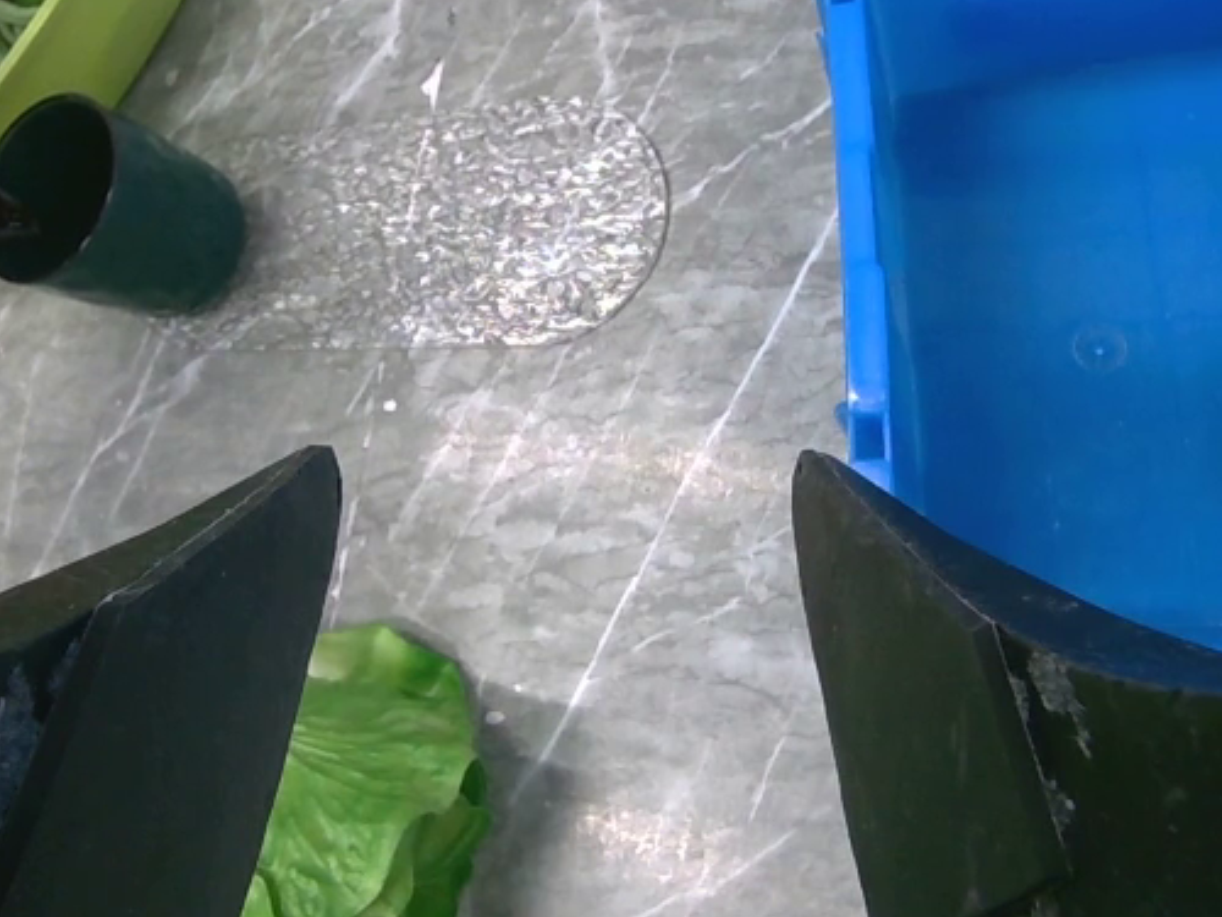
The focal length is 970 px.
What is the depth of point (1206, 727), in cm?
4.8
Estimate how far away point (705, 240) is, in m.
0.401
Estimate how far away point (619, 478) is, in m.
0.388
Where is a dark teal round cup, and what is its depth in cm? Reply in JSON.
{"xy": [140, 223], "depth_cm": 41.7}
